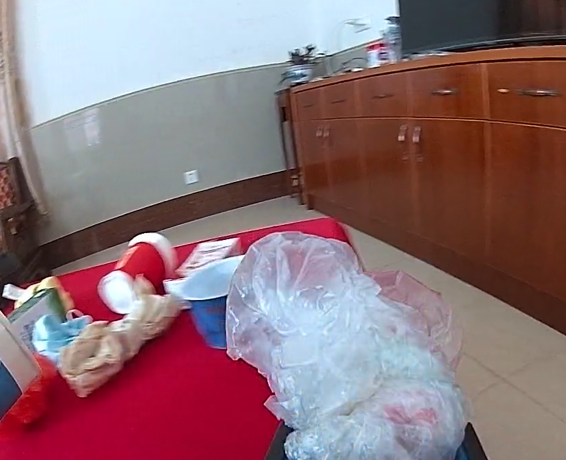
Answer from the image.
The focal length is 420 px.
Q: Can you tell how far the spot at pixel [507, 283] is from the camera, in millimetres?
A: The spot at pixel [507, 283] sits about 1105 mm away.
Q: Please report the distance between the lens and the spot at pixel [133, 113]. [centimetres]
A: Maybe 263.8 cm.
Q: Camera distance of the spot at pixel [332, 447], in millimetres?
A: The spot at pixel [332, 447] sits about 85 mm away.
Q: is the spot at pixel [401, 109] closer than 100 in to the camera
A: Yep
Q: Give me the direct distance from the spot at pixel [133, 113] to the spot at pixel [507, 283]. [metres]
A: The distance is about 2.461 m.
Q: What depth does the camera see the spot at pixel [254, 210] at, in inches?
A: Close to 112.6 in.
